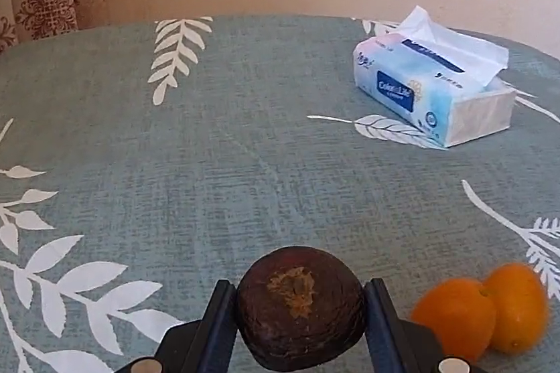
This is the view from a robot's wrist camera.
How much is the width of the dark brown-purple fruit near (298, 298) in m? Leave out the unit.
0.037
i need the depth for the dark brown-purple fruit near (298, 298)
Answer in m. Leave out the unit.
0.111
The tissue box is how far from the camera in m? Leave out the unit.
0.307
